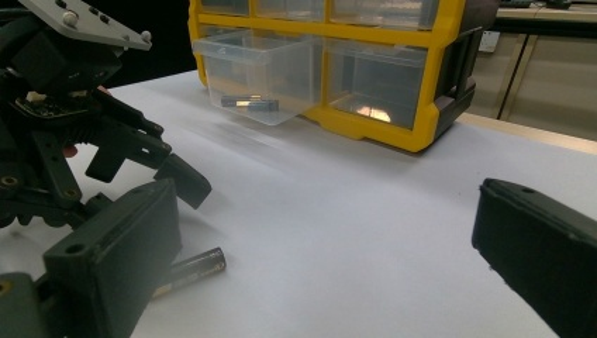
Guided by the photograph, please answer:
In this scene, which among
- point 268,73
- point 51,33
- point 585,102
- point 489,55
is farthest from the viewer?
point 489,55

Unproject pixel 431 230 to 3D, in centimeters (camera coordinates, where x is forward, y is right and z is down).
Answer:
(22.6, 9.9, 4.6)

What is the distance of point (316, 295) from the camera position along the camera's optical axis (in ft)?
0.589

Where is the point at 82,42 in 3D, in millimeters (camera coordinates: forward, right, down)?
(167, -119, -69)

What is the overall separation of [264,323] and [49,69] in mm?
174

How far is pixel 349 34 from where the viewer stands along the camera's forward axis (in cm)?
31.1

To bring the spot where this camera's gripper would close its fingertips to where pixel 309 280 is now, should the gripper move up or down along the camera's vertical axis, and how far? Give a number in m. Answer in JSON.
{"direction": "down", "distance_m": 0.062}

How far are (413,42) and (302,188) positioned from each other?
0.531ft

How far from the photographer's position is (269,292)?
0.182 m

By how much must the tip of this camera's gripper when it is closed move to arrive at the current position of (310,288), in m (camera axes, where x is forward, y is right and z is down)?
(0.072, -0.001, 0.065)

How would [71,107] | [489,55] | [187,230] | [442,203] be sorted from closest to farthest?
[71,107], [187,230], [442,203], [489,55]

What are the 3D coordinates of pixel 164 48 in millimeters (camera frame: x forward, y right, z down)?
(942, -414, -371)

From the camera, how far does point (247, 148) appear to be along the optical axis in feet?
1.107

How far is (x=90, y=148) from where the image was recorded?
0.339 meters

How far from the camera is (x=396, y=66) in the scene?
0.993 feet

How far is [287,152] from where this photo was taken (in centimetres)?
32.8

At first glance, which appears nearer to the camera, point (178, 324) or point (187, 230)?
point (178, 324)

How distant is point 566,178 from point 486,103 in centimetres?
109.9

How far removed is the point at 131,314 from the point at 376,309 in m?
0.141

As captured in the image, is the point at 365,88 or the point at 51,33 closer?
the point at 51,33

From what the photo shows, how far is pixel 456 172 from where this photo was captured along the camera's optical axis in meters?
0.293

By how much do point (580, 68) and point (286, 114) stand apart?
117.6cm

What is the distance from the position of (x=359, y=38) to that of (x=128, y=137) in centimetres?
23.0

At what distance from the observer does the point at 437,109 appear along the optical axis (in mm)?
292

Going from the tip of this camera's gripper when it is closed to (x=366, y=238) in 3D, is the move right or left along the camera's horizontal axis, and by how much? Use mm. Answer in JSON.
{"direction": "right", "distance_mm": 40}

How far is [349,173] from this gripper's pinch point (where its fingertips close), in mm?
185

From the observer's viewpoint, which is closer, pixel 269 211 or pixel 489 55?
pixel 269 211
